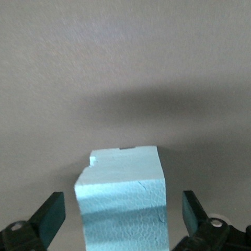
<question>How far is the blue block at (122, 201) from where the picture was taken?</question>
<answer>12.3cm</answer>
